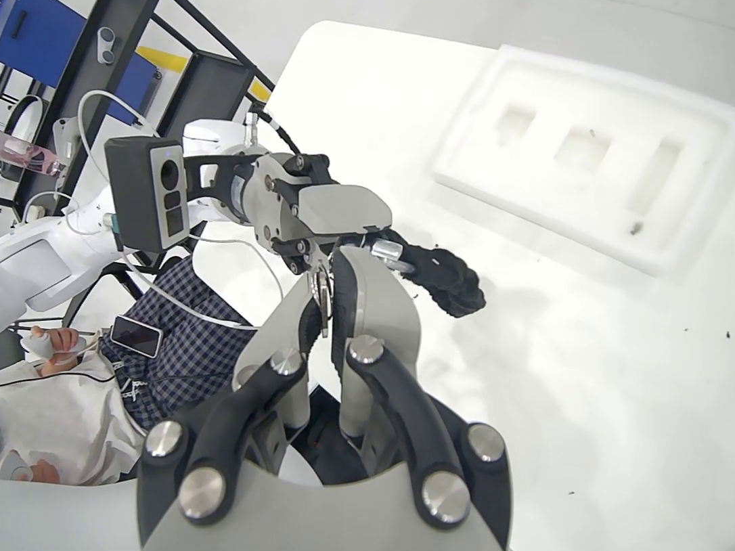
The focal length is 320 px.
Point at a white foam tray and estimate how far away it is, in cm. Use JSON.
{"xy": [618, 161], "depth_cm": 36.6}
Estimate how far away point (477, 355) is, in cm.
43.7
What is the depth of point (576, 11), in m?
0.942
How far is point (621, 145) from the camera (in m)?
0.366
